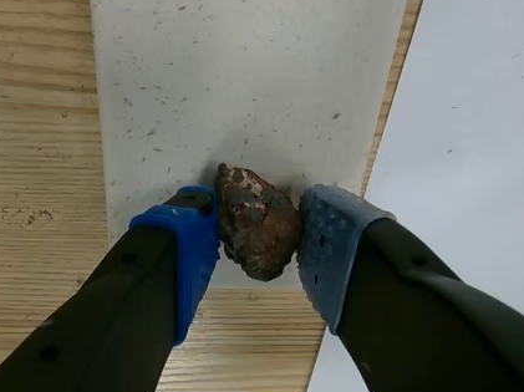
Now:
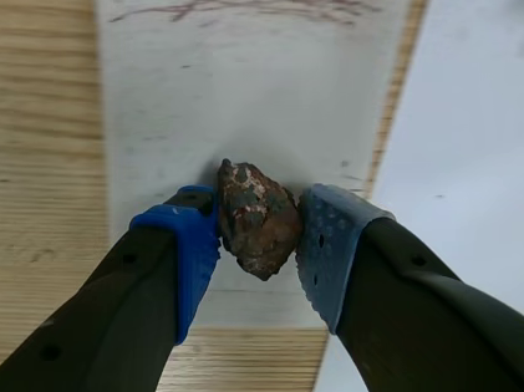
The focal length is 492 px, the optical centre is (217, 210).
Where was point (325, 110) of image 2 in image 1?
[331, 55]
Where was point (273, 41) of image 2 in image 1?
out of view
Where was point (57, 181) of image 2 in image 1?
[51, 138]
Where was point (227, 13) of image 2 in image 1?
out of view
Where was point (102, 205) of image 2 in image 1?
[98, 164]
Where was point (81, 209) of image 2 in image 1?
[76, 168]
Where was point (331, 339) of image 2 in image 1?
hidden
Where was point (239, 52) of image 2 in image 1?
out of view
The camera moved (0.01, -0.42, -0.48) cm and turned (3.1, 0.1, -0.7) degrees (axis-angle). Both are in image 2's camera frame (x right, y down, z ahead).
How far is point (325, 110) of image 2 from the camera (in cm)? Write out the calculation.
In image 1: (331, 55)
Lens distortion: small
Corrected for the turn = (331, 55) rotated by (-3.1, -0.1, 0.7) degrees = (330, 85)
Parallax in y = 85 - 110 = -25 px
Pixels from centre = 85 - 210 = -125 px
Depth = (focal length * move down - pixels from centre * move ahead) / parallax = (492 * (-0.42) - (-125) * (-0.48)) / (-25) = (-206.64 - 60) / (-25) = -266.64 / (-25) = 10.7 cm
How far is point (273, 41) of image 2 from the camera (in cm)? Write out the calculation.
In image 1: out of view, so can't triangulate
Depth by eye ≈ 9.6 cm
